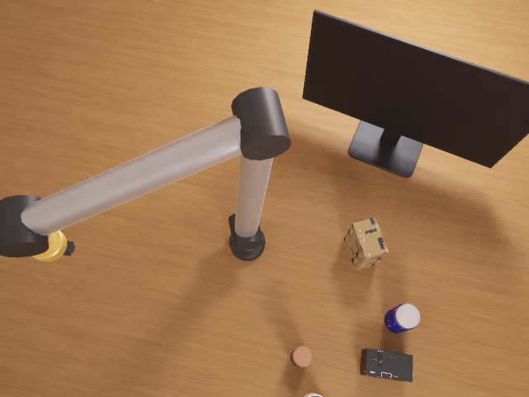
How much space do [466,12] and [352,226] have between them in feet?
3.378

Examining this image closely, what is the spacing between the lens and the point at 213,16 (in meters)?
1.712

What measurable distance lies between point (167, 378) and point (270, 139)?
85.4 cm

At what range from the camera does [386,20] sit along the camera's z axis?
170.3 centimetres

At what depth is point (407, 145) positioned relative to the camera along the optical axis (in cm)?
150.6

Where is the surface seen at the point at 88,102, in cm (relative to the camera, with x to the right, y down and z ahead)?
(-60.9, -33.2, 158.3)

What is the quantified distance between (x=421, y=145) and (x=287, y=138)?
924 mm

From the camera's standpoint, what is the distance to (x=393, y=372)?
1194 mm

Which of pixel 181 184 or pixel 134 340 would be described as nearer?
pixel 134 340

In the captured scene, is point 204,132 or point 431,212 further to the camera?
point 431,212

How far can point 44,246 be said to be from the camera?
2.679 ft

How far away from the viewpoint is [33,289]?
1.353 meters

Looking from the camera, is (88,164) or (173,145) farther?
(88,164)

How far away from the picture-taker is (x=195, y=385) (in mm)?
1258

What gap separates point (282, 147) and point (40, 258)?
1.906ft

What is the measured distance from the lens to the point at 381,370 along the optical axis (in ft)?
3.924

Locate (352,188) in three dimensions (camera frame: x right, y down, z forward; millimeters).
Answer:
(281, -30, 1462)
